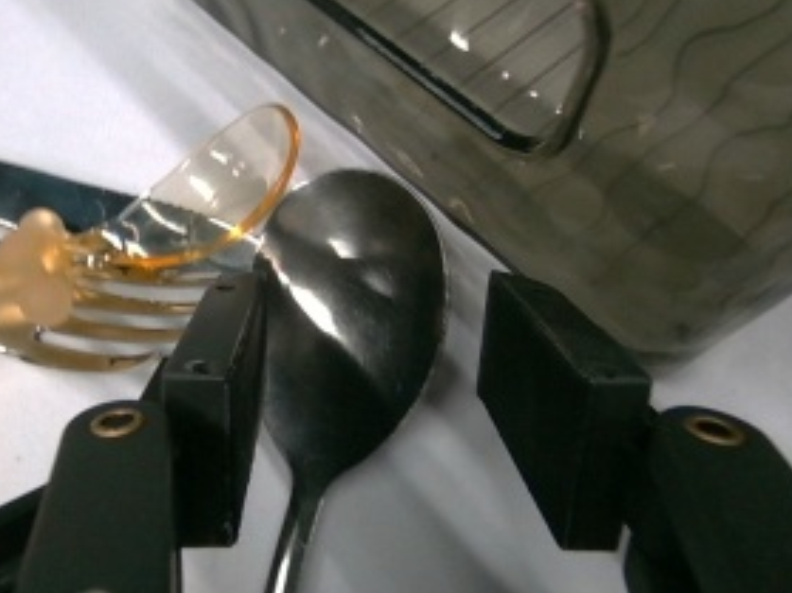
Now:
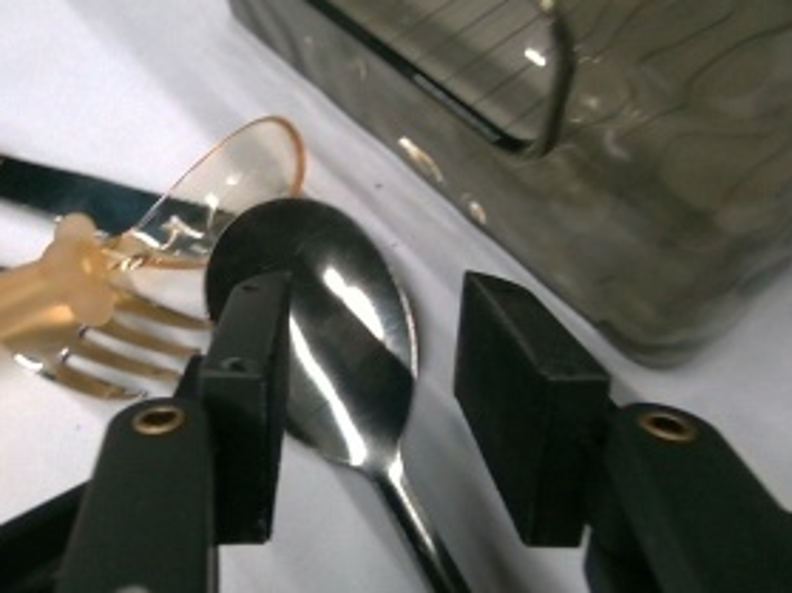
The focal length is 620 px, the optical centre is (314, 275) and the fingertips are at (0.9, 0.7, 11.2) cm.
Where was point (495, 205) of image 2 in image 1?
[483, 204]
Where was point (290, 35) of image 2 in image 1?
[251, 12]
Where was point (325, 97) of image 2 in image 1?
[288, 83]
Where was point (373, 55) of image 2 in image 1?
[353, 38]
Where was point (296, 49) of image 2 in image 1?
[257, 28]
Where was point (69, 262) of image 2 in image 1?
[27, 258]
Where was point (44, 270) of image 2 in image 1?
out of view
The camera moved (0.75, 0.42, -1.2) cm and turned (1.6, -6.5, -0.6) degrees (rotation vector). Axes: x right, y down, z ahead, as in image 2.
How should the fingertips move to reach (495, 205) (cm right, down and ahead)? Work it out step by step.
Match in image 1: (483, 204)
Lens distortion: small
With the camera's turn undone = (483, 204) rotated by (-1.6, 6.5, 0.6) degrees = (561, 221)
Shift in x = 561 - 495 = 66 px
Pixels from centre = 561 - 314 = 247 px
Depth = (focal length * move right - pixels from centre * move ahead) / shift = (620 * 0.75 - 247 * (-1.2)) / 66 = (465 - (-296.4)) / 66 = 761.4 / 66 = 11.5 cm
Right of the camera = (x - centre x) * depth / focal length = (495 - 314) * 11.5 / 620 = 3.4 cm
Down from the camera = (y - centre y) * depth / focal length = (205 - 275) * 11.5 / 620 = -1.3 cm
From the fingertips = (right, down, depth) - fingertips = (3.4, -1.3, 11.5) - (0.9, 0.7, 11.2) = (2.5, -2.0, 0.3) cm
Between the fingers? maybe
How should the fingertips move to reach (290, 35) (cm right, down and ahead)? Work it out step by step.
Match in image 1: (251, 12)
Lens distortion: small
With the camera's turn undone = (251, 12) rotated by (-1.6, 6.5, 0.6) degrees = (324, 33)
Shift in x = 324 - 290 = 34 px
Pixels from centre = 324 - 314 = 10 px
Depth = (focal length * move right - pixels from centre * move ahead) / shift = (620 * 0.75 - 10 * (-1.2)) / 34 = (465 - (-12)) / 34 = 477 / 34 = 14.0 cm
Right of the camera = (x - centre x) * depth / focal length = (290 - 314) * 14.0 / 620 = -0.5 cm
Down from the camera = (y - centre y) * depth / focal length = (35 - 275) * 14.0 / 620 = -5.4 cm
From the fingertips = (right, down, depth) - fingertips = (-0.5, -5.4, 14.0) - (0.9, 0.7, 11.2) = (-1.4, -6.1, 2.8) cm
Between the fingers? no
